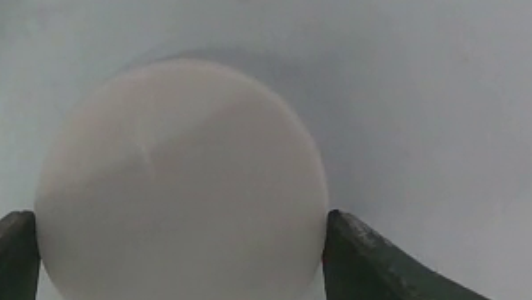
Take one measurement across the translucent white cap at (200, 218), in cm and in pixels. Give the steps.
True size ≈ 5.9 cm
Endpoints: (53, 145), (313, 275)
Size in the image = √((313 − 53)² + (275 − 145)²) = 291 px
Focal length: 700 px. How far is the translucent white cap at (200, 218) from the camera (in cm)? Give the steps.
Depth = focal length × true size ÷ size in the image = 700 × 5.9 ÷ 291 = 14.2 cm
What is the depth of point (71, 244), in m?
0.14
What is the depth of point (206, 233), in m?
0.14
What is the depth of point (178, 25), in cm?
15.3
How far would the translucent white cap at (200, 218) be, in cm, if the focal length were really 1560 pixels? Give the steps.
Depth = focal length × true size ÷ size in the image = 1560 × 5.9 ÷ 291 = 31.6 cm
